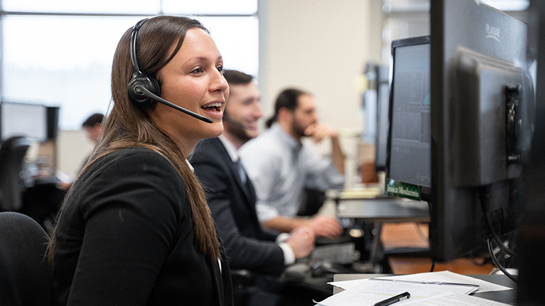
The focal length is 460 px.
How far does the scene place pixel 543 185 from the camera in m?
0.45

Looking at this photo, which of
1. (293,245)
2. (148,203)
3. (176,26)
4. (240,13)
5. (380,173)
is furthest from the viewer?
(240,13)

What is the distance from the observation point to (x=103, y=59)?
219 inches

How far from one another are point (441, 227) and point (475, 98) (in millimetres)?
199

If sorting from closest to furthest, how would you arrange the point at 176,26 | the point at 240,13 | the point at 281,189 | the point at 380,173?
the point at 176,26 < the point at 281,189 < the point at 380,173 < the point at 240,13

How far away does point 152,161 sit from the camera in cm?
73

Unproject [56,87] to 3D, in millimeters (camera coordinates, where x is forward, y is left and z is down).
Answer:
(5566, 2588, -789)

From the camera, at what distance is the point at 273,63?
16.1 ft

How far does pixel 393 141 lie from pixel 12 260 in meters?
0.83

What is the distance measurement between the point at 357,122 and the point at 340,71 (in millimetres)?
562

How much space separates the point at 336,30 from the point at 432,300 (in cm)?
436

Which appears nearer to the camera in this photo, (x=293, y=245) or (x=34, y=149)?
(x=293, y=245)

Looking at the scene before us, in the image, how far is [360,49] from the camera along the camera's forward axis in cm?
481

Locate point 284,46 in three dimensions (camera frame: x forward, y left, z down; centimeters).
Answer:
(490, -13, -113)

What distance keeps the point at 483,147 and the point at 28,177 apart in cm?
389

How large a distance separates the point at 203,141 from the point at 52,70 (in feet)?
15.5

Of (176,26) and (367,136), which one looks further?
(367,136)

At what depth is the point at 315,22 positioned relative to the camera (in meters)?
4.86

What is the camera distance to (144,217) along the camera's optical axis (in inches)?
27.0

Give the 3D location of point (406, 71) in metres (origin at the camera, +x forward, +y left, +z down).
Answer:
(1.09, -0.31, -0.19)

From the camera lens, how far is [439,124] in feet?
2.04

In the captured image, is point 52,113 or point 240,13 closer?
point 52,113

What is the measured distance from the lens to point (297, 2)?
4863 mm
